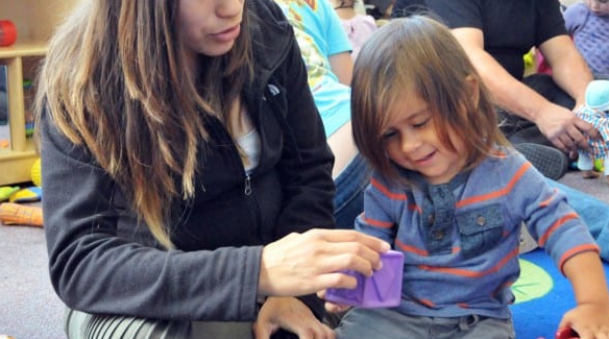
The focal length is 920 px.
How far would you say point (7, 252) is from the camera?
2086 millimetres

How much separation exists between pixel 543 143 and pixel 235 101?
1.52m

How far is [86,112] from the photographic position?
3.72ft

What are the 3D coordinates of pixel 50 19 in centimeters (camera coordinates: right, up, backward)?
(-83, 49, -300)

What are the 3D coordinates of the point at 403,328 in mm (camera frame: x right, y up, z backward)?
(133, -214, -1244)

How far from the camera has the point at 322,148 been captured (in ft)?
4.61

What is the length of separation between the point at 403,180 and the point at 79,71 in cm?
45

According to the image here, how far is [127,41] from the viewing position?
1.10 meters

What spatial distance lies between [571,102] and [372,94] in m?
1.76

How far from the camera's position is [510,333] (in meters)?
1.26

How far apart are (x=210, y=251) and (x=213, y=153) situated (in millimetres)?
177

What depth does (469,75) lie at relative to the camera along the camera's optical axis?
1.24m

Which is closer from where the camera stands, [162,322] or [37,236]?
[162,322]

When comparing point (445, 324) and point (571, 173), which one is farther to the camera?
point (571, 173)

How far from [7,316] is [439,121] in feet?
3.12

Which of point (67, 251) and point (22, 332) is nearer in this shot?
point (67, 251)

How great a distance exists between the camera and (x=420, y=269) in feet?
4.11

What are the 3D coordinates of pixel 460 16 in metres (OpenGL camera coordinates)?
(0.39, 0.39, -2.30)

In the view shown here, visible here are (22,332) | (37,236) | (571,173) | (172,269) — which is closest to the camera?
(172,269)

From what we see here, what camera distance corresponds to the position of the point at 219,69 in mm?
1236

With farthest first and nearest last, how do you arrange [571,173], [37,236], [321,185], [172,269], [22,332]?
[571,173]
[37,236]
[22,332]
[321,185]
[172,269]

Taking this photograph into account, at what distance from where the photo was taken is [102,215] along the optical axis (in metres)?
1.15

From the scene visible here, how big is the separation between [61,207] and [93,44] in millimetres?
205
